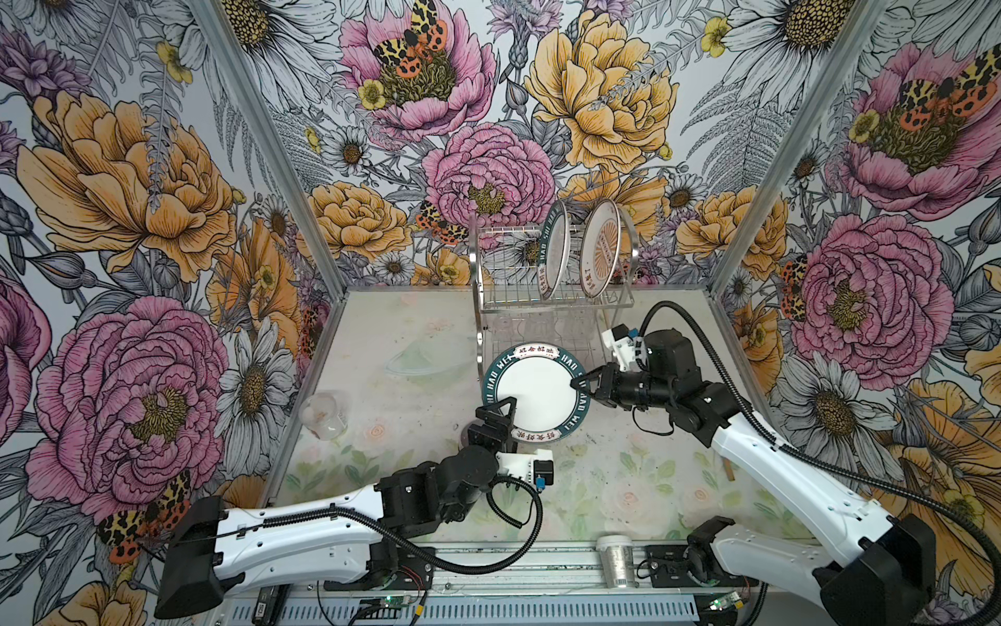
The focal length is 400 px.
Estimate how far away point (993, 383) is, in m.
0.560
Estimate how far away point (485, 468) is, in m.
0.528
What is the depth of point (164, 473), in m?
0.645
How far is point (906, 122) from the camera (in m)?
0.683
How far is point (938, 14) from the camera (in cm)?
63.0
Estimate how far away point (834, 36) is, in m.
0.784
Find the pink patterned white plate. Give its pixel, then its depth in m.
(598, 263), 0.859 m
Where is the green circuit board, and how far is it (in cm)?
(390, 602), 71.6 cm
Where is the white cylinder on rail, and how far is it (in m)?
(617, 561), 0.723 m
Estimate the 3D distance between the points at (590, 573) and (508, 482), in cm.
32.2
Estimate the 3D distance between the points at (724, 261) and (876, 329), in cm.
50.1
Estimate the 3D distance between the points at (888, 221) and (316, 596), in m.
1.233
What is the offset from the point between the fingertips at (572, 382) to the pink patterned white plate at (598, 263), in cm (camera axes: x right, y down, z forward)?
7.1, -24.3, 10.5
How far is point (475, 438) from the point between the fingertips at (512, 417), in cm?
10.4
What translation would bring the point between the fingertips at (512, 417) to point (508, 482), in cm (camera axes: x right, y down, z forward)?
-0.6, 7.2, -11.6
